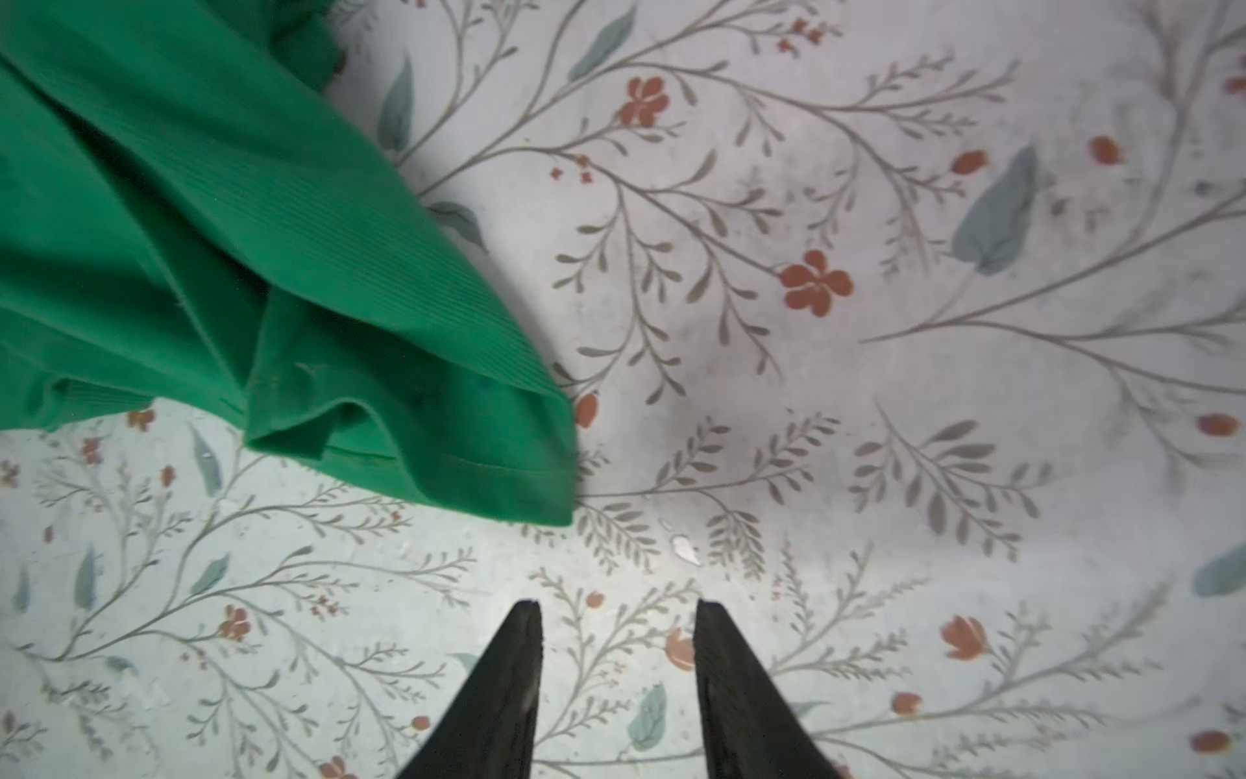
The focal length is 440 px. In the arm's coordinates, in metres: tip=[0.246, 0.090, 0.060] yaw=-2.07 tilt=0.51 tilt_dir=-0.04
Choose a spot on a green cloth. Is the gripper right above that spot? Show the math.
Green cloth: at (231, 269)
Going straight down, the gripper lands at: (652, 540)
Offset right in the picture ~ -0.128 m
Offset up in the picture ~ 0.083 m
Picture right, in the arm's axes = (cos(yaw), sin(yaw)) = (cos(-2.07), sin(-2.07)) = (-0.479, -0.878)
Picture up, in the arm's axes = (-sin(yaw), cos(yaw)) = (0.878, -0.479)
Move = offset right * picture right + offset up * picture up = -0.128 * (-0.479, -0.878) + 0.083 * (0.878, -0.479) = (0.134, 0.073) m
New position = tip + move = (0.246, 0.090) + (0.134, 0.073) = (0.380, 0.163) m
Length of the move = sqrt(0.134**2 + 0.073**2) = 0.153 m
Lined up (within 0.02 m)? 0.153 >= 0.02, so no
